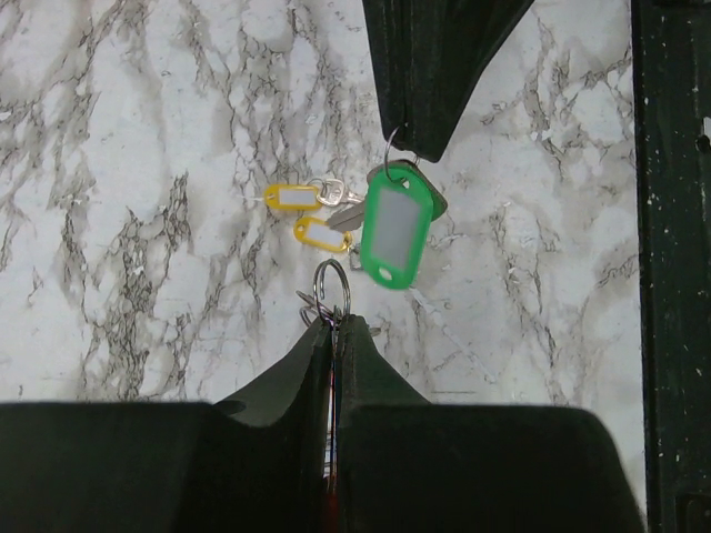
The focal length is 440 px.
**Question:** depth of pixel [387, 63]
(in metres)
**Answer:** 0.108

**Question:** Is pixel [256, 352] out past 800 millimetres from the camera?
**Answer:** Nope.

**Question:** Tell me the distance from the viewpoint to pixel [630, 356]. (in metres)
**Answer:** 0.322

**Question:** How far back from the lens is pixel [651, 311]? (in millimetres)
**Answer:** 329

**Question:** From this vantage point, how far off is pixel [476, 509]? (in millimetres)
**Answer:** 29

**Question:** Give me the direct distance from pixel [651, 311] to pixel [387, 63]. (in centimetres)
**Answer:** 31.9

